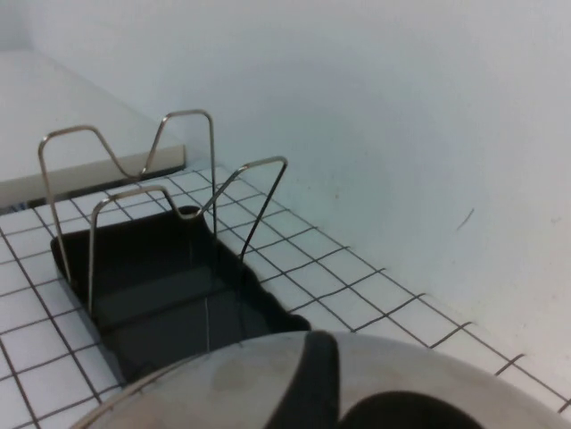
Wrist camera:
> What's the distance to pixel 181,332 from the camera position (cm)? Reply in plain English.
Close to 45.8 cm.
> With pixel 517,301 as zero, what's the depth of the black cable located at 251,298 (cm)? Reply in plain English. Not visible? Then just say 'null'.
null
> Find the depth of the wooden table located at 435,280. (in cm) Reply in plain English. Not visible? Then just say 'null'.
null
